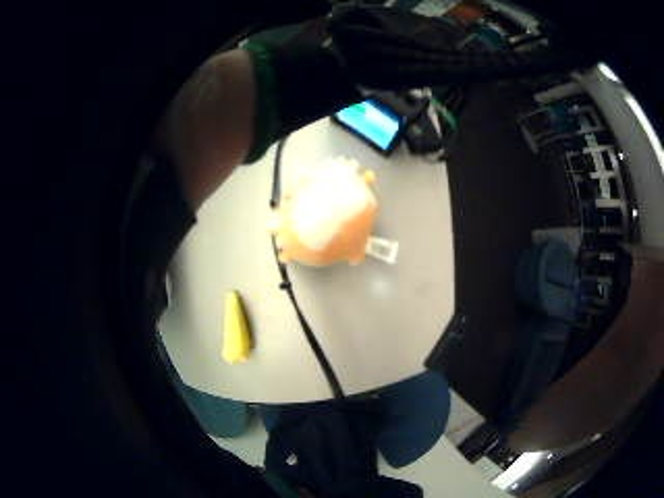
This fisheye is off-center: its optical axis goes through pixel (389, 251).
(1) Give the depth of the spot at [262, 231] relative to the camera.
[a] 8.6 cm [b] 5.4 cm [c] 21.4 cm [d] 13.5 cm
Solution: c
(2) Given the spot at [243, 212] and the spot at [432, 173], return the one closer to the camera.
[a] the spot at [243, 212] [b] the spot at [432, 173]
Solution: a
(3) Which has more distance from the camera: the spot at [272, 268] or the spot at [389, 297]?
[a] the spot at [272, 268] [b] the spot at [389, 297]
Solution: b
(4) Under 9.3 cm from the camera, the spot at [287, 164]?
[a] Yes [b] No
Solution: b
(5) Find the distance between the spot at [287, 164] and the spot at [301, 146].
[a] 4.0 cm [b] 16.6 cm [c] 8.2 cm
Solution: a
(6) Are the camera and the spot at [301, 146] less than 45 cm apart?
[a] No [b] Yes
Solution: b
